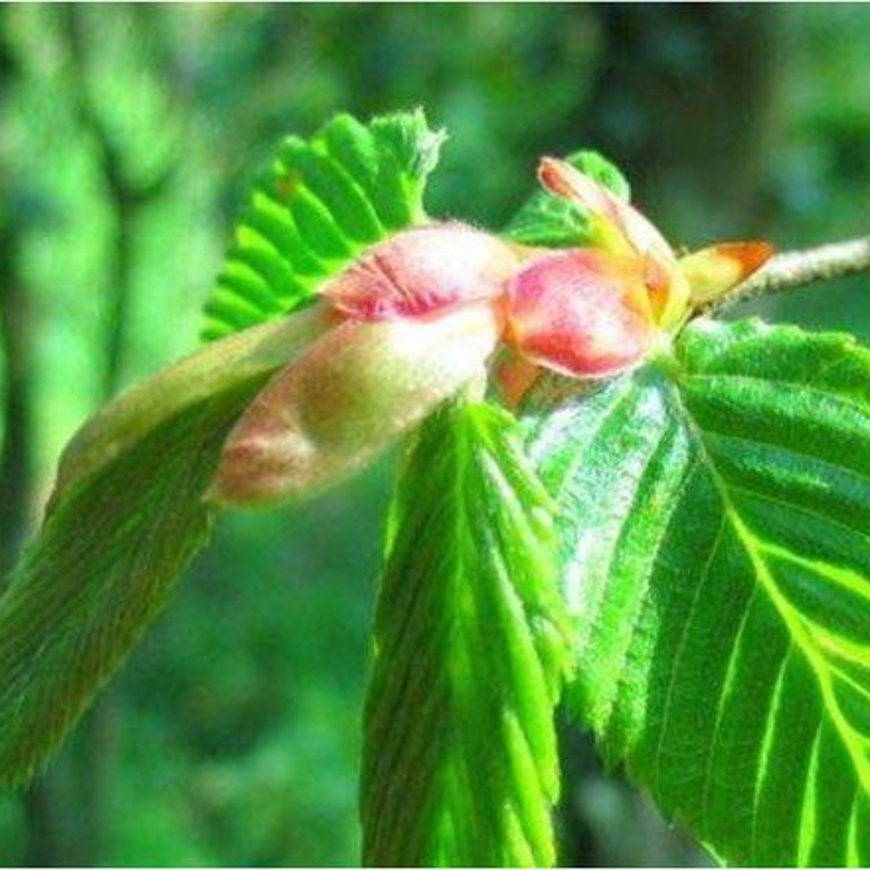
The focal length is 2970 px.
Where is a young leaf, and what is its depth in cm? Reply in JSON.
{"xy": [87, 594], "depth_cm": 14.5}
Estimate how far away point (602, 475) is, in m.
0.148
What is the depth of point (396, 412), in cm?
13.6
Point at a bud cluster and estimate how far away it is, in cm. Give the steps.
Location: (430, 343)
Edge pixels: (62, 473), (768, 248)
Size in pixels = sqrt((768 - 62)^2 + (473 - 248)^2) = 741 px
True size ≈ 3.5 cm
Depth = focal length * true size / size in pixels = 2970 * 3.5 / 741 = 14.0 cm
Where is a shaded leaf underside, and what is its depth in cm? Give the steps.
Location: (463, 659)
Edge pixels: (455, 865), (475, 406)
Size in pixels = sqrt((475 - 455)^2 + (865 - 406)^2) = 459 px
True size ≈ 2.1 cm
Depth = focal length * true size / size in pixels = 2970 * 2.1 / 459 = 13.6 cm
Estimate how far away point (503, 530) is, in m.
0.139
